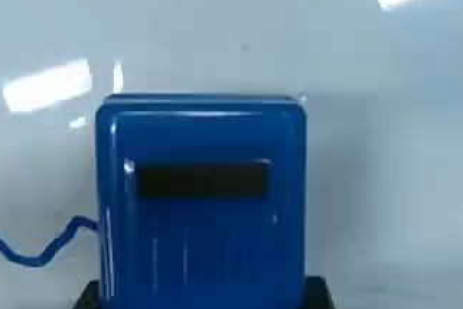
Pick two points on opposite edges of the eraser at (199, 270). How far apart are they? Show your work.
Real size ≈ 4.7 cm
Opposite edges: (101, 270), (303, 270)
Apparent size = 303 - 101 = 202 px
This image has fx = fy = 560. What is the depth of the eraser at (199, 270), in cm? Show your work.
Depth = focal length * real size / apparent size = 560 * 4.7 / 202 = 13.0 cm
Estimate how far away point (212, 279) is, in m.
0.130
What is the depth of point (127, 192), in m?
0.128
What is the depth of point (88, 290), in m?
0.141
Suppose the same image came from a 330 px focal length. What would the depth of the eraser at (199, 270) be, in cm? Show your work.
Depth = focal length * real size / apparent size = 330 * 4.7 / 202 = 7.7 cm
